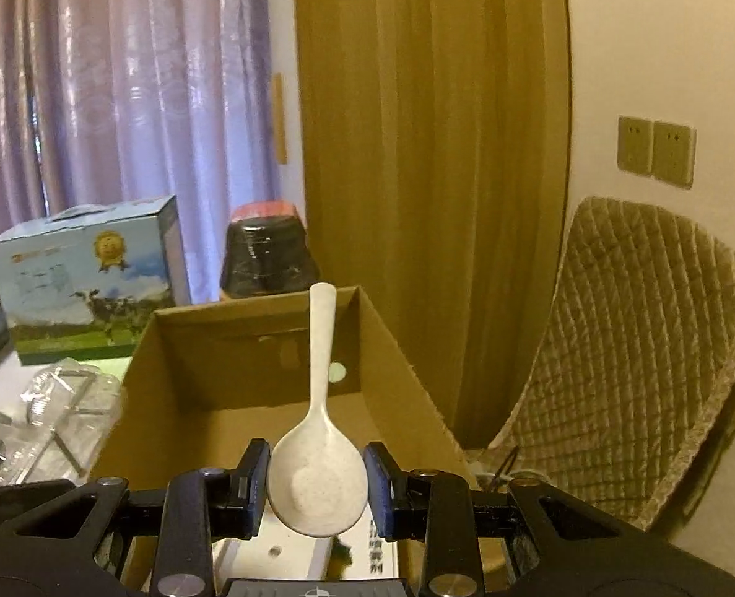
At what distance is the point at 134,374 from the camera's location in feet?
1.100

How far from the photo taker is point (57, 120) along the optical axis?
121.8cm

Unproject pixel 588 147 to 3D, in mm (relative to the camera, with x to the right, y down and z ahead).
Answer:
(407, -281, 750)

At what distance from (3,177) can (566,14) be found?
1711mm

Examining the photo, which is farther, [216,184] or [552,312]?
[216,184]

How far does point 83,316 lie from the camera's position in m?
0.550

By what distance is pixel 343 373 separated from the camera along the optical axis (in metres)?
0.501

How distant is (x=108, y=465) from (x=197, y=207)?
1.323 m

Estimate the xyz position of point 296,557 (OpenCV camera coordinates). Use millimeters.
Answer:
(-41, 159, 252)

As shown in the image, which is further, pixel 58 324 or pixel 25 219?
pixel 25 219

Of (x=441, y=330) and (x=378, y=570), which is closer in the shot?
(x=378, y=570)

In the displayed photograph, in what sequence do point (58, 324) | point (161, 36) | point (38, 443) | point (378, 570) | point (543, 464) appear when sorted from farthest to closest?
point (161, 36), point (543, 464), point (58, 324), point (378, 570), point (38, 443)

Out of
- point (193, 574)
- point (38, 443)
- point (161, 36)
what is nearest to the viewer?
point (193, 574)

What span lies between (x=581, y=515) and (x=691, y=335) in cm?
56.1

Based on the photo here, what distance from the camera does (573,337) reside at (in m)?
0.744

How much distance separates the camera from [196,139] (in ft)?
4.484

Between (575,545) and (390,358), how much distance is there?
313 mm

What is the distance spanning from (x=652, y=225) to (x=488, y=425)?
2.007 feet

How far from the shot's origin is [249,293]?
0.539 m

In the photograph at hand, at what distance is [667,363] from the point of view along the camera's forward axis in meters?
0.530

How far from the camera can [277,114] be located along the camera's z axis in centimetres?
100.3

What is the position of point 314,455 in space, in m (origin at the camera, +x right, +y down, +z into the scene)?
(-0.017, 0.050, 0.143)

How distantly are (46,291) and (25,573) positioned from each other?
0.617 metres
